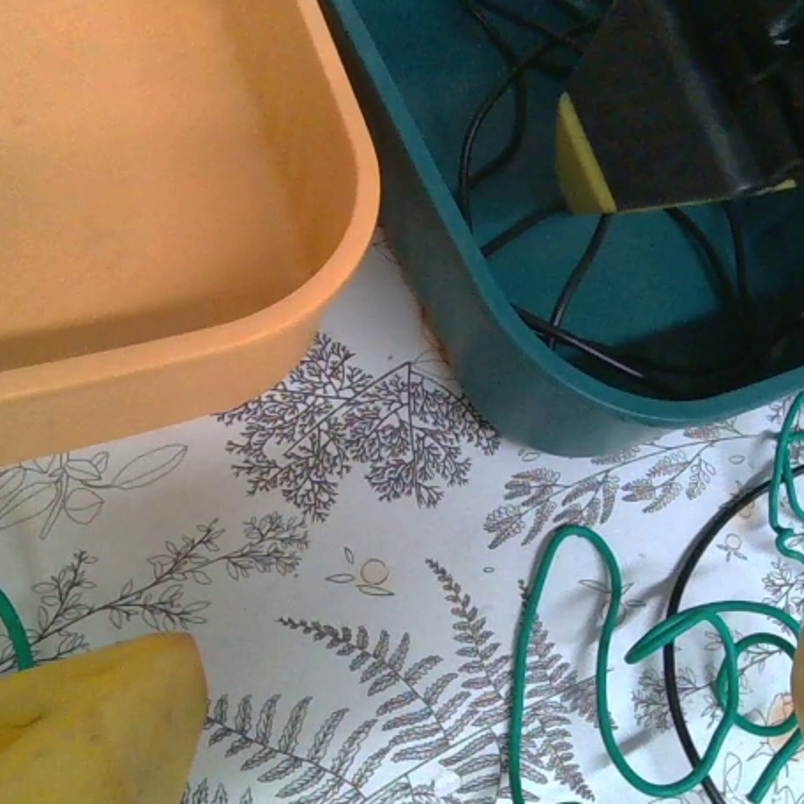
In this shot, the vertical image direction of the orange bin seen at (147, 188) with respect to the teal bin seen at (421, 64) is down.
To line up with the orange bin seen at (147, 188), the gripper should sidestep left.
The orange bin seen at (147, 188), as compared with the teal bin seen at (421, 64), is found further to the left in the image.
